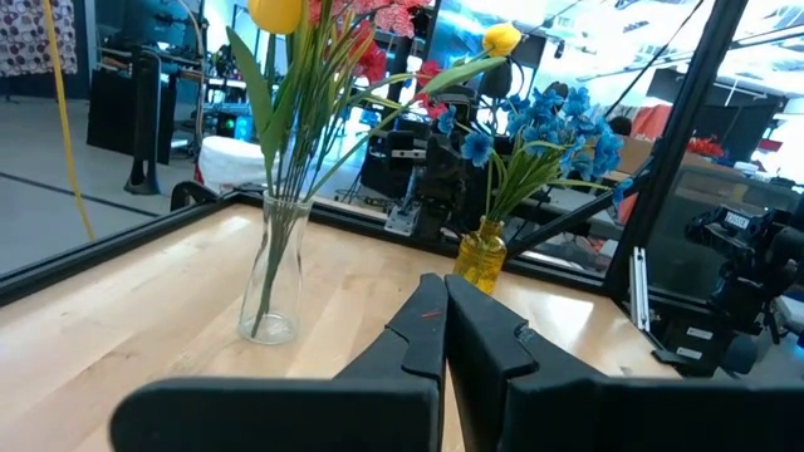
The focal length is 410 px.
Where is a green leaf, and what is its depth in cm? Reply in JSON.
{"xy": [244, 58], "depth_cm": 28.7}
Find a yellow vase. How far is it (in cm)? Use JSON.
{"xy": [481, 255], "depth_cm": 54.7}
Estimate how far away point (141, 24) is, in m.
3.80
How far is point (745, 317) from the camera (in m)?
0.73
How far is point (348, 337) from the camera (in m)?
0.43
